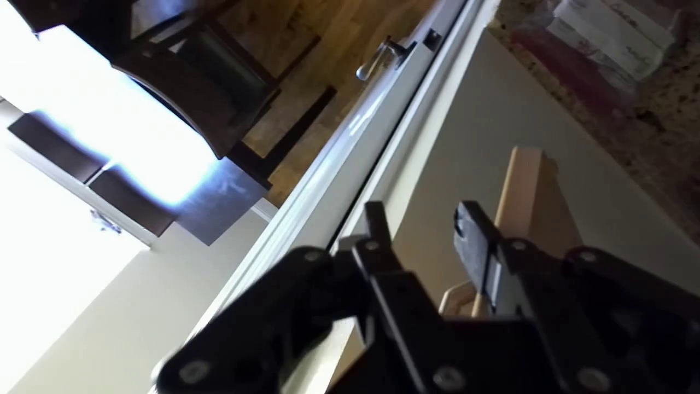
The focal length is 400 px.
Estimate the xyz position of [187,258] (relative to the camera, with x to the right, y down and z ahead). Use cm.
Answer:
(-101.1, 37.2, 245.6)

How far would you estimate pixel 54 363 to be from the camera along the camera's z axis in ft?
6.766

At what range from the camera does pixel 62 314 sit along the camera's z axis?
2218mm

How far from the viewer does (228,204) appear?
1.557m

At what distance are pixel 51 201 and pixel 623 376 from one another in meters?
2.968

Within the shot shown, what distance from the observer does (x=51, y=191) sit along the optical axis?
7.909ft

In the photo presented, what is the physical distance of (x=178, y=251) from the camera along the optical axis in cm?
246.2

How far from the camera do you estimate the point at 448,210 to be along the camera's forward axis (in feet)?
1.231

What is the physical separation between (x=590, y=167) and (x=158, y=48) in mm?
1265

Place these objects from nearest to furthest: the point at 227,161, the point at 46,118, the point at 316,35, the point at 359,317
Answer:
the point at 359,317 → the point at 227,161 → the point at 316,35 → the point at 46,118

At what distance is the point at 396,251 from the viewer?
32.0 centimetres

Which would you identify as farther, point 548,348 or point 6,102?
point 6,102

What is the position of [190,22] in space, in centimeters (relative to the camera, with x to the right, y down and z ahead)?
(-55.7, -60.2, 137.5)

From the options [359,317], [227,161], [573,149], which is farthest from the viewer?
[227,161]

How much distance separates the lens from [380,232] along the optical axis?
13.9 cm

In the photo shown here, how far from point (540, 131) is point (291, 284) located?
50.9cm

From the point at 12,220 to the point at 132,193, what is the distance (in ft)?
2.120

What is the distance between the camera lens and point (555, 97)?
585 mm

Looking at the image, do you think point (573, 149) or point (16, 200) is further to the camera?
point (16, 200)

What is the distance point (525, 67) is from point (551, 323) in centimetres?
57.1

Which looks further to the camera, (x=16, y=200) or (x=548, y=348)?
(x=16, y=200)

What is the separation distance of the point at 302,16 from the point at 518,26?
1.498 metres

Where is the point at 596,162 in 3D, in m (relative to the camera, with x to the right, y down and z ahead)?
(0.354, -0.052, 0.582)
